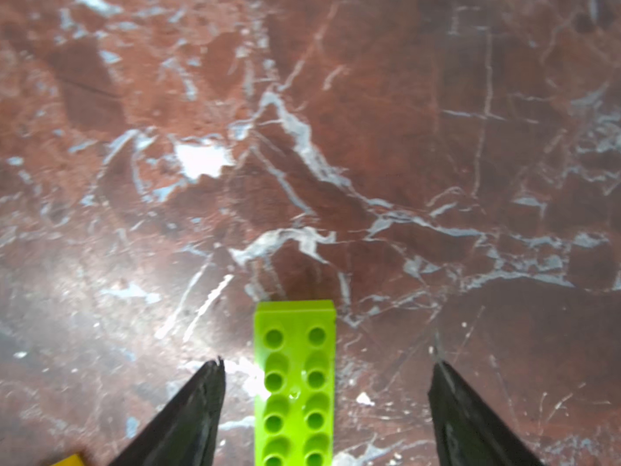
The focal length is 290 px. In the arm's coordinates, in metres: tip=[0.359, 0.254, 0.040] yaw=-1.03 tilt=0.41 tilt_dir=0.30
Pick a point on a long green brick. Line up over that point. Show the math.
Long green brick: pixel (295, 396)
Going straight down, the gripper lands at: (321, 342)
Gap right in the image ~ -0.010 m
Gap up in the image ~ -0.022 m
Image right, in the arm's axes = (cos(yaw), sin(yaw)) = (cos(-1.03), sin(-1.03)) = (0.515, -0.857)
Image up, in the arm's axes = (-sin(yaw), cos(yaw)) = (0.857, 0.515)
Move = gap right * image right + gap up * image up = -0.010 * (0.515, -0.857) + (-0.022) * (0.857, 0.515) = (-0.024, -0.003) m
Goal = tip + move = (0.359, 0.254) + (-0.024, -0.003) = (0.335, 0.251) m
Length of the move = sqrt((-0.024)**2 + (-0.003)**2) = 0.024 m
Already lined up (within 0.02 m)? 0.024 >= 0.02, so no
